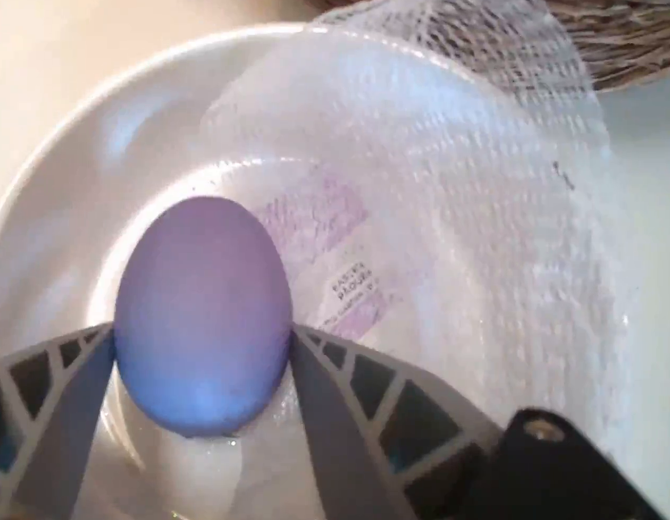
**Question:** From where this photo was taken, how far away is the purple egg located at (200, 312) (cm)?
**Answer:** roughly 11.2 cm

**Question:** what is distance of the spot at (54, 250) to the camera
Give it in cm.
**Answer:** roughly 11.9 cm

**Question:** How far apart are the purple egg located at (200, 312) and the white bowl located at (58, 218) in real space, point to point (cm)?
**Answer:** roughly 4.6 cm

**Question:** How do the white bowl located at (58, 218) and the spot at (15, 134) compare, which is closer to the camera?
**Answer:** the white bowl located at (58, 218)

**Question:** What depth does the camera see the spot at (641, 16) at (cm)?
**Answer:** roughly 14.1 cm

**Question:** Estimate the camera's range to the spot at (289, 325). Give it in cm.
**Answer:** roughly 12.8 cm

